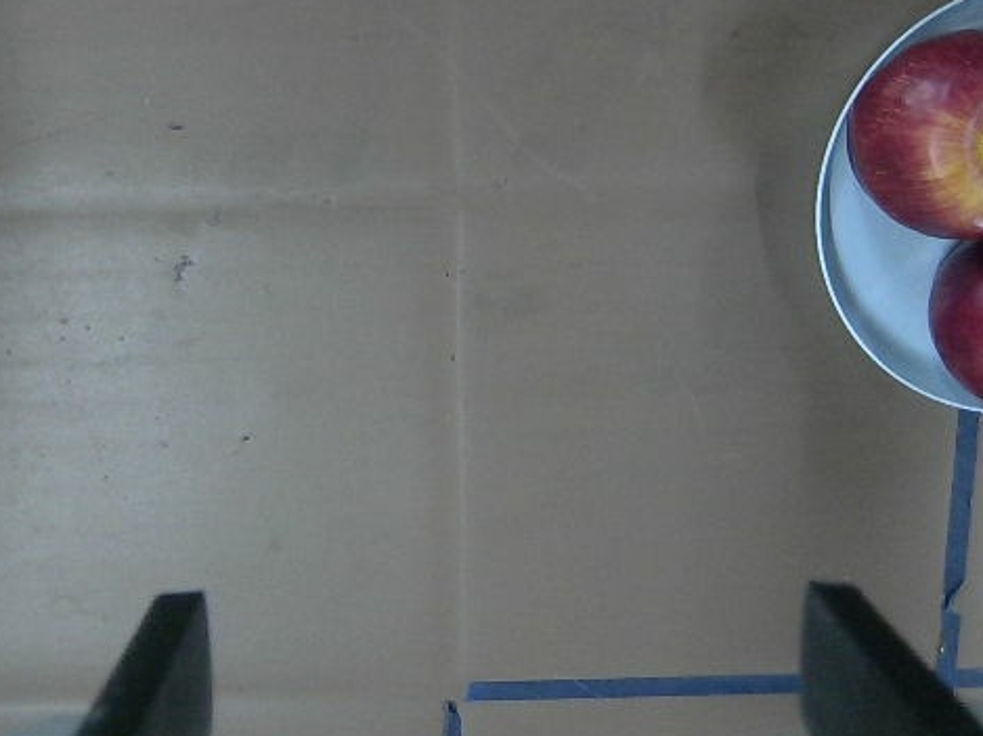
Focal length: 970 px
For the apple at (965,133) to be deleted by the crop, which half of the frame should be trimmed off, left or right?
Answer:
Right.
Measured horizontally, which side edge of the photo is a longer distance from the plate at (877,265): right or left?
Answer:
Left.
